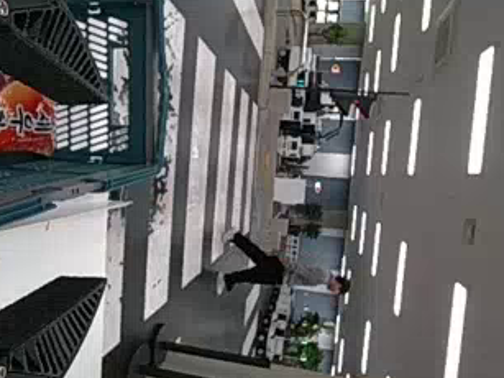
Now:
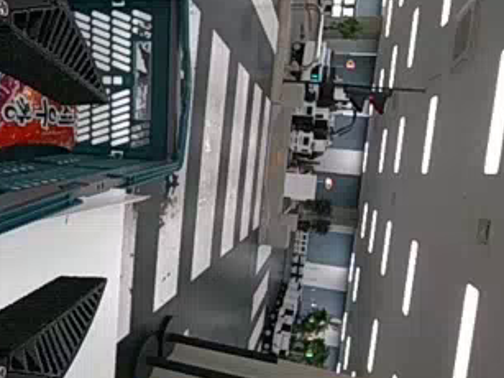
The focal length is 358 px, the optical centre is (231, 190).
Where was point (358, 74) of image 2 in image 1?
[344, 79]
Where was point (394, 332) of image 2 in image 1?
[387, 333]
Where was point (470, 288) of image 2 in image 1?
[458, 286]
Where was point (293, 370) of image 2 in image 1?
[286, 374]
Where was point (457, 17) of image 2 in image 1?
[436, 23]
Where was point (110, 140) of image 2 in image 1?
[89, 146]
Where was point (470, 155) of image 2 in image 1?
[454, 156]
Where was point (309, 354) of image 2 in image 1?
[303, 358]
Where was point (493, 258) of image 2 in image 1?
[479, 257]
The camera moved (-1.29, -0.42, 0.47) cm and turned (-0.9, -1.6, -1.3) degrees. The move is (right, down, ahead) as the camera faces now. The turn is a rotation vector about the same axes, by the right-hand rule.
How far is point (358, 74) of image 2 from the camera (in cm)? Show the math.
Same point in image 1: (344, 79)
Lens distortion: small
With the camera's turn undone = (344, 79) rotated by (0.9, 1.6, 1.3) degrees = (358, 74)
Shift in x = 358 - 358 = 0 px, too small to triangulate
Depth ≈ 1336.6 cm
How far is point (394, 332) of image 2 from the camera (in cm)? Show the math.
Same point in image 1: (387, 333)
Lens distortion: small
With the camera's turn undone = (387, 333) rotated by (0.9, 1.6, 1.3) degrees = (395, 332)
Shift in x = 395 - 394 = 1 px, too small to triangulate
Depth ≈ 647.5 cm
